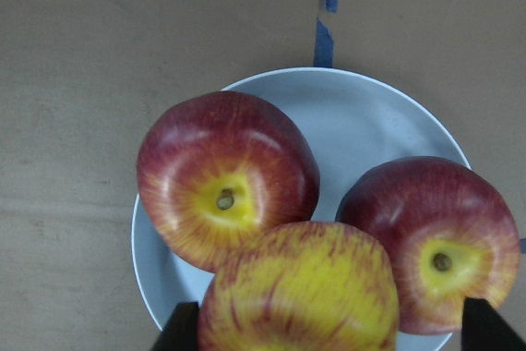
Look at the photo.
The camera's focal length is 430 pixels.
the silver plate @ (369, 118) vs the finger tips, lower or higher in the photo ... Higher
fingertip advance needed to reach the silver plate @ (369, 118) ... 7.0 centimeters
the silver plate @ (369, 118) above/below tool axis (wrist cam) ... Up 7.1 centimeters
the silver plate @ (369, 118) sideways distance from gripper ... Right 2.5 centimeters
